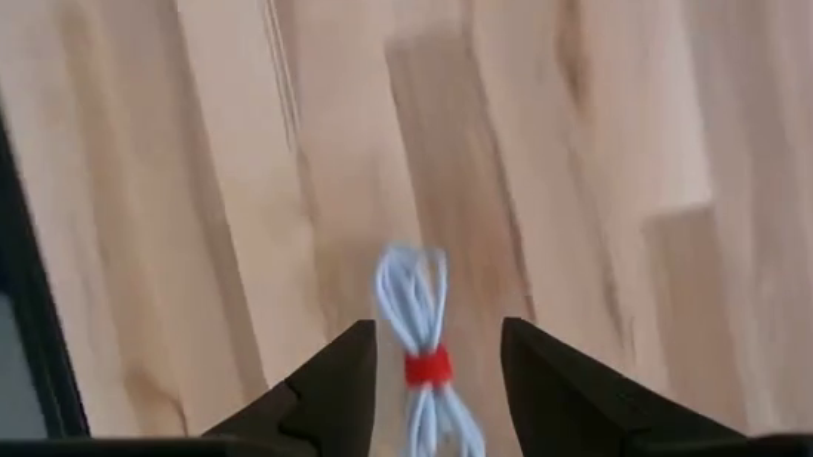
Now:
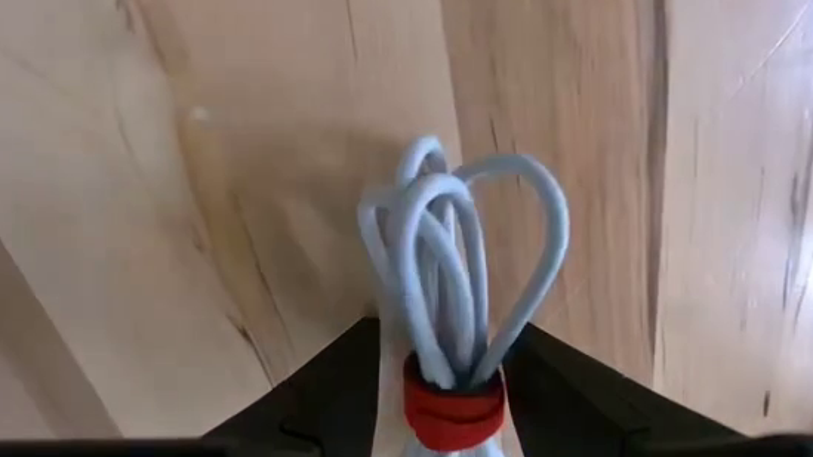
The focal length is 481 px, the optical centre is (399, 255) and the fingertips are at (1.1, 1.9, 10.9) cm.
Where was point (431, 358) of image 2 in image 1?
[405, 342]
